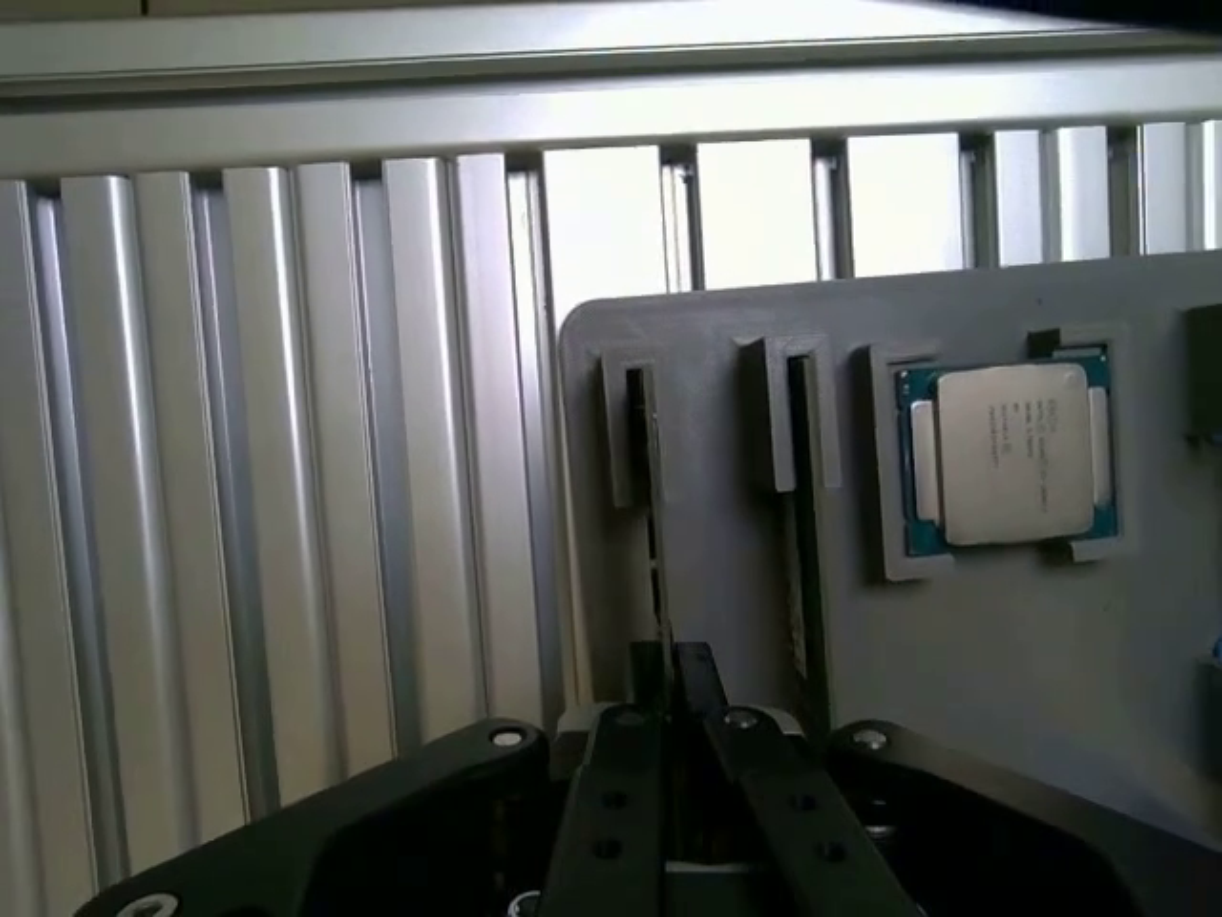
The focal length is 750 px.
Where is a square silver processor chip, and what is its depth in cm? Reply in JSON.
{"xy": [1012, 421], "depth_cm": 17.8}
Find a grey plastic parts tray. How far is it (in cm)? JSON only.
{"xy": [1058, 663], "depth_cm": 19.5}
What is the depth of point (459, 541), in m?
0.20
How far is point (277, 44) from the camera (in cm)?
18.7
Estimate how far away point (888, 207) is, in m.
0.20
